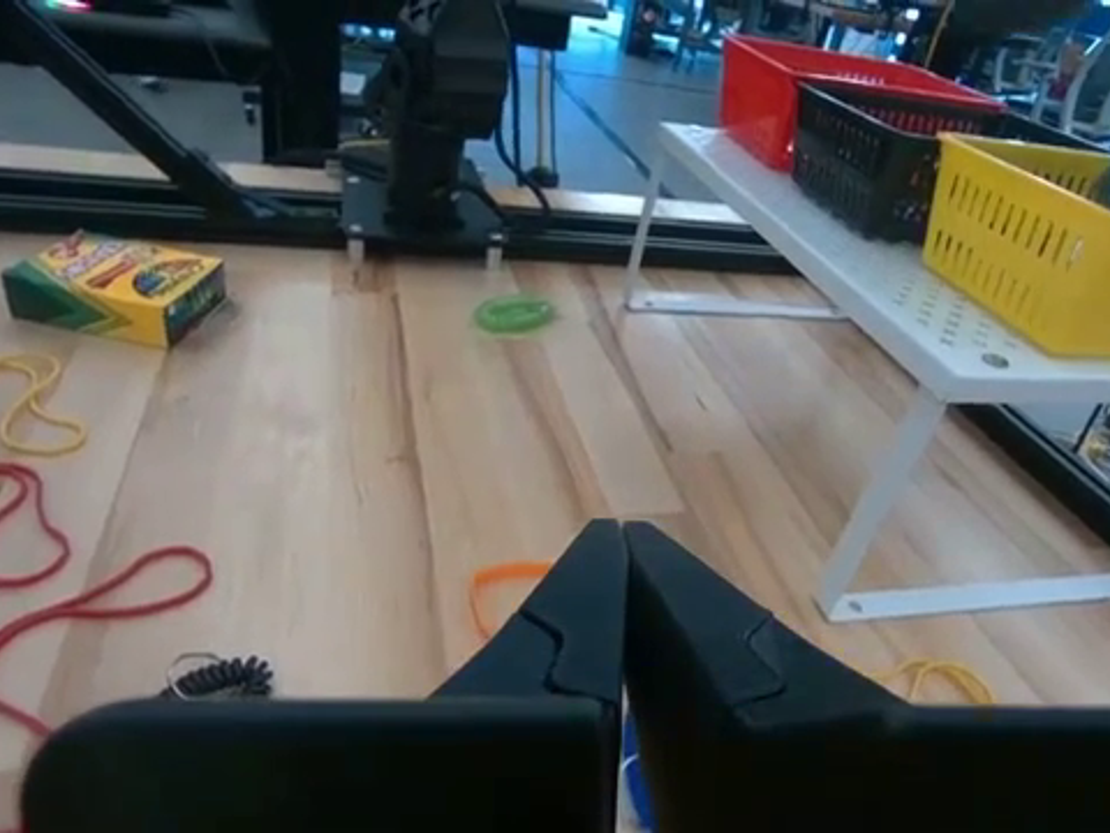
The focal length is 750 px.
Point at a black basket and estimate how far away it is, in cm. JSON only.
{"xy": [868, 149], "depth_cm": 35.8}
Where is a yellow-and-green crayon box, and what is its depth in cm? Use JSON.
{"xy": [112, 288], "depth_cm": 42.9}
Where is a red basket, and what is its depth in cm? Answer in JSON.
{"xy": [768, 65], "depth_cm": 43.6}
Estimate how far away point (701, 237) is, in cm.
69.1
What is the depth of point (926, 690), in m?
0.32
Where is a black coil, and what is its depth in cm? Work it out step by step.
Pixel: (234, 679)
Edges: (181, 677), (271, 677)
Apparent size = 271 - 181 = 90 px
True size ~ 3.0 cm
Depth = focal length * true size / apparent size = 750 * 3.0 / 90 = 25.0 cm
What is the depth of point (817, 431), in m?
0.48
